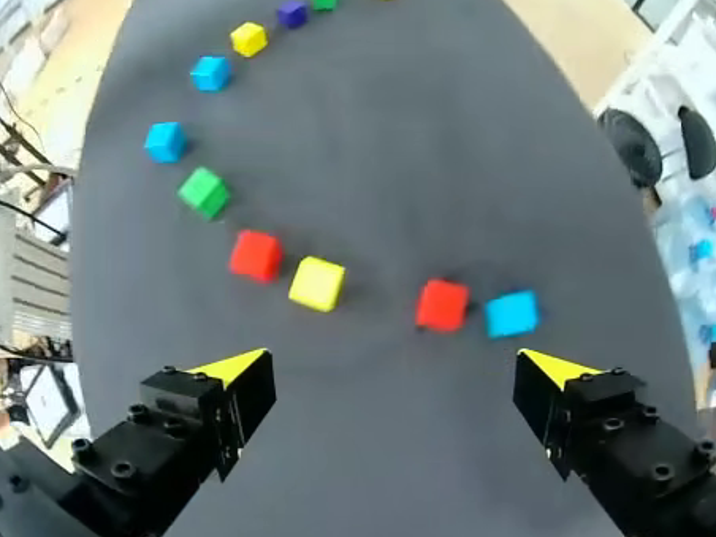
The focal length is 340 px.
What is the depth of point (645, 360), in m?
0.291
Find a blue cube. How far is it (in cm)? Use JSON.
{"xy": [514, 316], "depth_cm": 25.5}
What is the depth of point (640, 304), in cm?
31.1
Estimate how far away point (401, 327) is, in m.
0.270
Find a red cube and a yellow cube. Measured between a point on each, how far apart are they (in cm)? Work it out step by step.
Red cube: at (444, 303), depth ≈ 25.0 cm
Yellow cube: at (317, 284), depth ≈ 24.0 cm
Difference in the image plane ≈ 9.6 cm
Depth difference = 25.0 - 24.0 = 1.0 cm
Total distance = √(difference in the image plane² + depth difference²) = √(9.6² + 1.0²) = 9.7 cm
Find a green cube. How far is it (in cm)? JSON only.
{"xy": [203, 192], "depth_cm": 24.9}
